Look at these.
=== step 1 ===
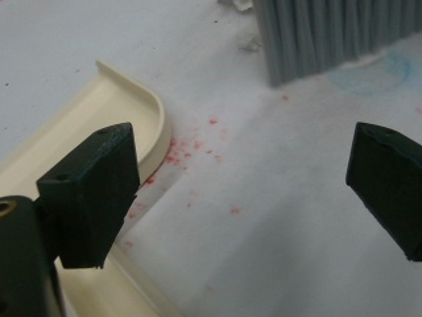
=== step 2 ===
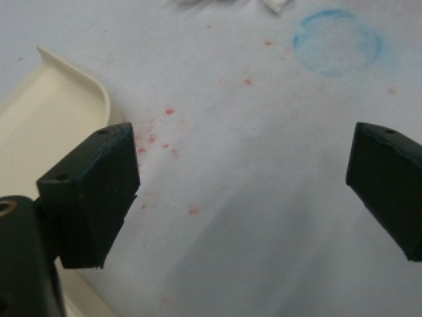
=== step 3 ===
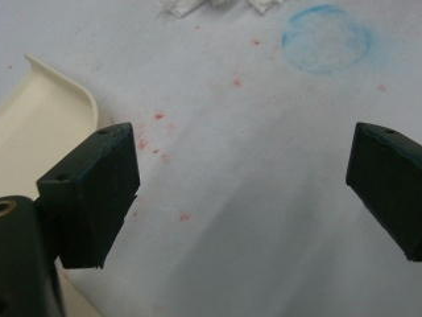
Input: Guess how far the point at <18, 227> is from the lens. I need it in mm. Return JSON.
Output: {"value_mm": 65}
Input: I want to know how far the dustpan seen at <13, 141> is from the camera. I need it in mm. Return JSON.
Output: {"value_mm": 178}
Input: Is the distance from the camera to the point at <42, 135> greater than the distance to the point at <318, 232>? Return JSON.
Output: {"value": true}
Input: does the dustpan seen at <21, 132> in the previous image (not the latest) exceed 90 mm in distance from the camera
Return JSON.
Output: {"value": true}
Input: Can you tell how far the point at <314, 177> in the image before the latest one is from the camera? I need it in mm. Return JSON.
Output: {"value_mm": 124}
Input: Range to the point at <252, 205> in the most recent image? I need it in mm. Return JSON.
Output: {"value_mm": 124}
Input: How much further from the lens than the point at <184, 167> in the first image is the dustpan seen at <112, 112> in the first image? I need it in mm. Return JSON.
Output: {"value_mm": 36}
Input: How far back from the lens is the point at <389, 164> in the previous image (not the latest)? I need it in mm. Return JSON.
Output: {"value_mm": 77}
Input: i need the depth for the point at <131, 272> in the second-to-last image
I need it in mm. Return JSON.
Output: {"value_mm": 125}
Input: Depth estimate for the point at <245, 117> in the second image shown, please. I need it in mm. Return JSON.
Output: {"value_mm": 145}
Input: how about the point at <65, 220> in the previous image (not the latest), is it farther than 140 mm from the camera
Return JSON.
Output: {"value": false}
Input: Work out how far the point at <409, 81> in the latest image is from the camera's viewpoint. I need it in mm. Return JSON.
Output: {"value_mm": 128}
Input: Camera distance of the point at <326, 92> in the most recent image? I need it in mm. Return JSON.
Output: {"value_mm": 137}
